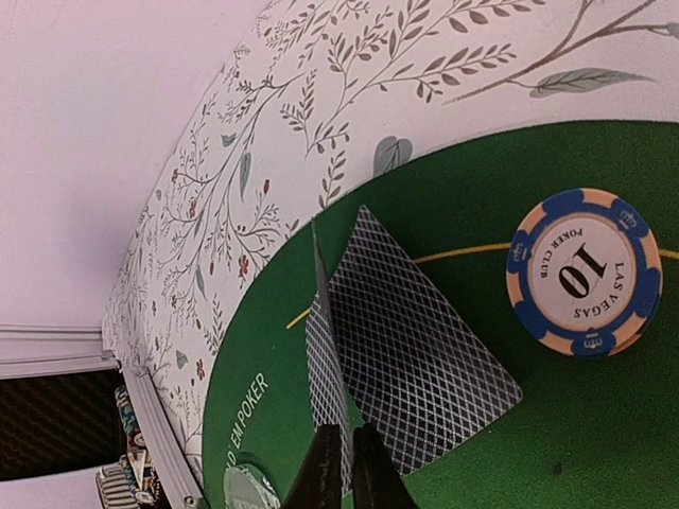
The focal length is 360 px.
<question>For this image, determine the depth of the green mat at column 595, row 445. [inches] Number only.</question>
<answer>2.9</answer>
<question>i need the depth for the chip at column 581, row 274
[inches] Number only.</question>
<answer>2.8</answer>
<question>Please verify whether the lens is less than 1.8 in from point column 526, row 197.</question>
<answer>No.</answer>
<question>depth of point column 569, row 278
[inches] Number only.</question>
<answer>2.9</answer>
